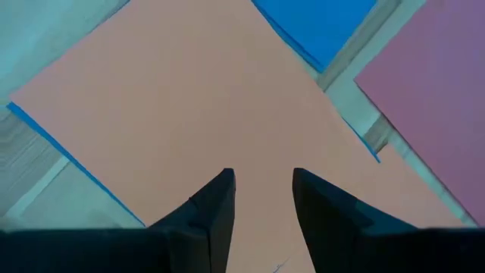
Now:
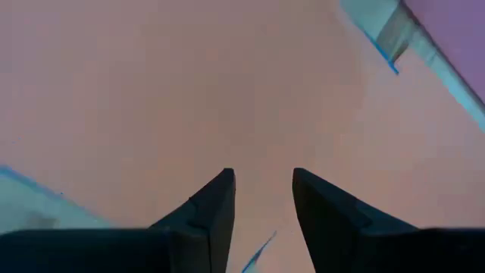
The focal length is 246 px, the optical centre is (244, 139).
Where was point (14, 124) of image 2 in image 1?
[126, 164]
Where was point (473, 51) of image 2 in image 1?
[439, 151]
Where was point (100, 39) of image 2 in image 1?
[186, 121]
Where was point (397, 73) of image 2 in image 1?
[379, 161]
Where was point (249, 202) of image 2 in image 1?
[262, 240]
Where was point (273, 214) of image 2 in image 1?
[278, 252]
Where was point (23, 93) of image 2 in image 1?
[137, 147]
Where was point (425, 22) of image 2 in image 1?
[400, 128]
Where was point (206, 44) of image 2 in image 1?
[249, 129]
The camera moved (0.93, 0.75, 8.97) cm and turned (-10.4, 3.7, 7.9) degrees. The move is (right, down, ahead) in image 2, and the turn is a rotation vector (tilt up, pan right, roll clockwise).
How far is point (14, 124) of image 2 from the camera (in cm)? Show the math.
Same point in image 1: (126, 164)
Lens distortion: small
Corrected for the turn = (126, 164) rotated by (10.4, -3.7, -7.9) degrees = (109, 137)
Shift in x = 109 − 14 = 95 px
Pixels from centre = 109 − 244 = -135 px
Depth = (focal length × move right − pixels from centre × move ahead) ÷ shift = (246 × 0.93 − (-135) × 8.97) ÷ 95 = (228.78 − (-1210.95)) ÷ 95 = 1439.73 ÷ 95 = 15.2 cm
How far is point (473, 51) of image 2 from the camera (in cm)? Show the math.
Same point in image 1: (439, 151)
Lens distortion: small
Corrected for the turn = (439, 151) rotated by (10.4, -3.7, -7.9) degrees = (414, 82)
Shift in x = 414 − 473 = -59 px
Pixels from centre = 414 − 244 = 170 px
Depth = (focal length × move right − pixels from centre × move ahead) ÷ shift = (246 × 0.93 − 170 × 8.97) ÷ (-59) = (228.78 − 1524.9) ÷ (-59) = -1296.12 ÷ (-59) = 22.0 cm
